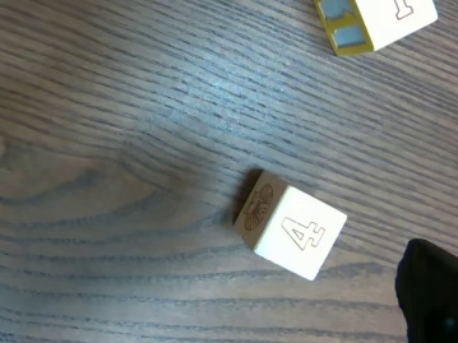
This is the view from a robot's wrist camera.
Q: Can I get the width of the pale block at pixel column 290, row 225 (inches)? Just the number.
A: 1.5
